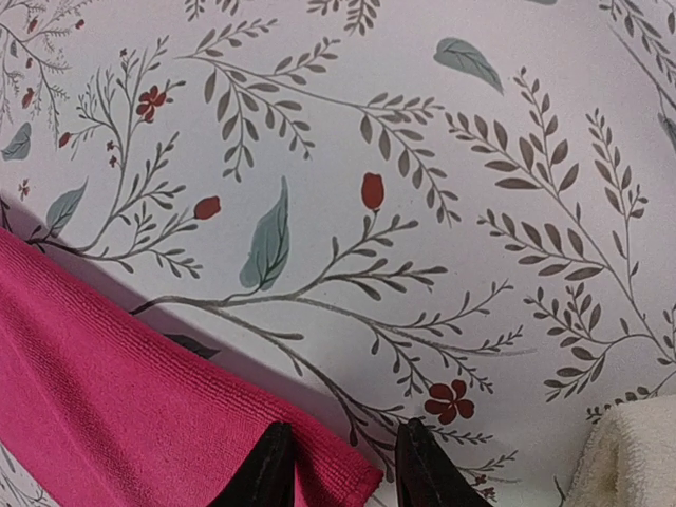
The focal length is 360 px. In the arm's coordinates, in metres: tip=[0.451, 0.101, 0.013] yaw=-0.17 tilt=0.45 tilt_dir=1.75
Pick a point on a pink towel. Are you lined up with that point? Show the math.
Pink towel: at (116, 416)
Where the gripper would land: (347, 426)
Error right in the image ≈ -0.088 m
Error up in the image ≈ -0.009 m, ignoring height (the point only appears above the landing spot because of the viewpoint)
Image right, in the arm's axes = (cos(yaw), sin(yaw)) = (cos(-0.17), sin(-0.17)) = (0.986, -0.169)
Image up, in the arm's axes = (-sin(yaw), cos(yaw)) = (0.169, 0.986)
Move = error right × image right + error up × image up = -0.088 × (0.986, -0.169) + (-0.009) × (0.169, 0.986) = (-0.088, 0.006) m
Goal = tip + move = (0.451, 0.101) + (-0.088, 0.006) = (0.363, 0.107) m
Distance to move = √((-0.088)² + 0.006²) = 0.088 m
Lined up (within 0.02 m)? 0.088 ≥ 0.02, so no
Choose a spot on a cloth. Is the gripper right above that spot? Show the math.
Cloth: at (616, 464)
Where the gripper would land: (347, 426)
Error right in the image ≈ 0.082 m
Error up in the image ≈ -0.012 m
Image right, in the arm's axes = (cos(yaw), sin(yaw)) = (cos(-0.17), sin(-0.17)) = (0.986, -0.169)
Image up, in the arm's axes = (-sin(yaw), cos(yaw)) = (0.169, 0.986)
Move = error right × image right + error up × image up = 0.082 × (0.986, -0.169) + (-0.012) × (0.169, 0.986) = (0.079, -0.026) m
Goal = tip + move = (0.451, 0.101) + (0.079, -0.026) = (0.530, 0.075) m
Distance to move = √(0.079² + (-0.026)²) = 0.083 m
Lined up (within 0.02 m)? 0.083 ≥ 0.02, so no
